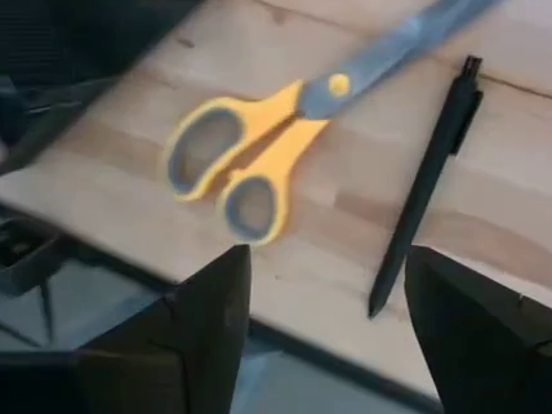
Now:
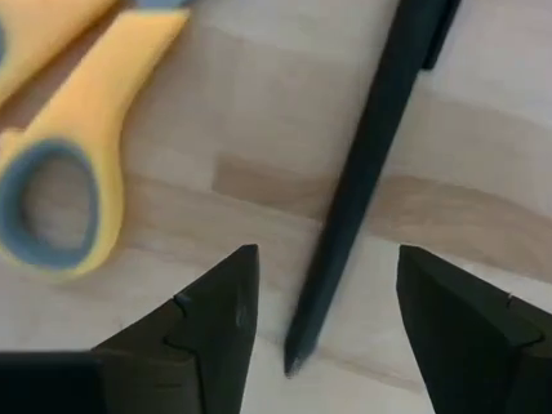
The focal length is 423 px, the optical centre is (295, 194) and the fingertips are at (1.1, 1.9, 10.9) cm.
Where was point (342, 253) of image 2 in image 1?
[403, 250]
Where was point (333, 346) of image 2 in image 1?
[397, 304]
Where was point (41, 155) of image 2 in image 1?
[250, 181]
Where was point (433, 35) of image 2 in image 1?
[457, 135]
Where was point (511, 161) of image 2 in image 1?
[512, 208]
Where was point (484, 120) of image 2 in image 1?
[491, 182]
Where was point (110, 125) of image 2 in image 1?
[286, 170]
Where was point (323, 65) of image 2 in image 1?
[397, 148]
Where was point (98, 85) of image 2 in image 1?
[282, 151]
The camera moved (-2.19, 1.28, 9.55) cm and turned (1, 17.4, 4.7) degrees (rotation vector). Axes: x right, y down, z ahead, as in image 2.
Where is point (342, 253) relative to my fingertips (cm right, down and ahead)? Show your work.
Match in image 1: (403, 250)
Lens distortion: small
Corrected for the turn = (403, 250) rotated by (-1, -17.4, -4.7) degrees = (277, 252)
Disparity in x = 277 − 342 = -65 px
Pixels from centre = 277 − 295 = -18 px
Depth = (focal length × move right − pixels from centre × move ahead) ÷ disparity = (423 × (-2.19) − (-18) × 9.55) ÷ (-65) = (-926.37 − (-171.9)) ÷ (-65) = -754.47 ÷ (-65) = 11.6 cm
Right of the camera = (x − centre x) × depth ÷ focal length = (342 − 295) × 11.6 ÷ 423 = 1.3 cm
Down from the camera = (y − centre y) × depth ÷ focal length = (253 − 194) × 11.6 ÷ 423 = 1.6 cm
From the fingertips = (right, down, depth) − fingertips = (1.3, 1.6, 11.6) − (1.1, 1.9, 10.9) = (0.2, -0.3, 0.7) cm
If I closed now, would that point be between the fingertips? maybe
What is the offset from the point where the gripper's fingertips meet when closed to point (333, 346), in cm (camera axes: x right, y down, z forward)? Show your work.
Match in image 1: (397, 304)
Lens distortion: small
Corrected for the turn = (397, 304) rotated by (-1, -17.4, -4.7) degrees = (276, 305)
Disparity in x = 276 − 333 = -57 px
Pixels from centre = 276 − 295 = -19 px
Depth = (focal length × move right − pixels from centre × move ahead) ÷ disparity = (423 × (-2.19) − (-19) × 9.55) ÷ (-57) = (-926.37 − (-181.45)) ÷ (-57) = -744.92 ÷ (-57) = 13.1 cm
Right of the camera = (x − centre x) × depth ÷ focal length = (333 − 295) × 13.1 ÷ 423 = 1.2 cm
Down from the camera = (y − centre y) × depth ÷ focal length = (346 − 194) × 13.1 ÷ 423 = 4.7 cm
From the fingertips = (right, down, depth) − fingertips = (1.2, 4.7, 13.1) − (1.1, 1.9, 10.9) = (0.1, 2.8, 2.2) cm
If I closed now, would that point be between the fingertips? no
